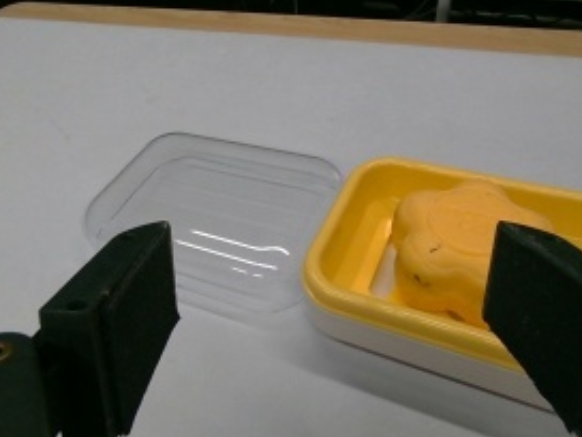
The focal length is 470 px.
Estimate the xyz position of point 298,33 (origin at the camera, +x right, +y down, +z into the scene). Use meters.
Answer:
(0.007, -0.182, 0.464)

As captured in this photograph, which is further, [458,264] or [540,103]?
[540,103]

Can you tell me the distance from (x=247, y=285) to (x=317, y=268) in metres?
0.05

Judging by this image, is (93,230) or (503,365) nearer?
(503,365)

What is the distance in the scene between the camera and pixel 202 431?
0.18 m

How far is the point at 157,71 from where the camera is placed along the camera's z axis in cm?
40.3

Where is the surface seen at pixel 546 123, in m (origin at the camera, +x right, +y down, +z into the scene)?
(0.164, -0.061, 0.299)

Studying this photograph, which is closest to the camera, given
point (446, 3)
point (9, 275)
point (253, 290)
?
point (253, 290)

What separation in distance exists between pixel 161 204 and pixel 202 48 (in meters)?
0.21

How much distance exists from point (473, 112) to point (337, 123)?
9.2 cm

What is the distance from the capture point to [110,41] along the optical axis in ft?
1.50

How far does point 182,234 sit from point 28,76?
0.920 feet

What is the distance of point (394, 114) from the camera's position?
32.1 centimetres

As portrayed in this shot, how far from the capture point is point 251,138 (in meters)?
0.32

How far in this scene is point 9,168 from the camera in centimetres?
32.4

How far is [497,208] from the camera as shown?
0.19m

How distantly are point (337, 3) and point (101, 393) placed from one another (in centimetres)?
167.3

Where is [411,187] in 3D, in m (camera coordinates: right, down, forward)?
(0.060, -0.015, 0.231)

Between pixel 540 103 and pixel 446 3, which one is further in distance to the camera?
pixel 446 3

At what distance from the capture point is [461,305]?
0.574 feet

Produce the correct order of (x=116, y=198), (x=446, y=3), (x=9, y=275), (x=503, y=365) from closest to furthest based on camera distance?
(x=503, y=365) → (x=9, y=275) → (x=116, y=198) → (x=446, y=3)

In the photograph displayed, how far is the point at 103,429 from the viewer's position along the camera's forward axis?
0.07m

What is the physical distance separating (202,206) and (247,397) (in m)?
0.12
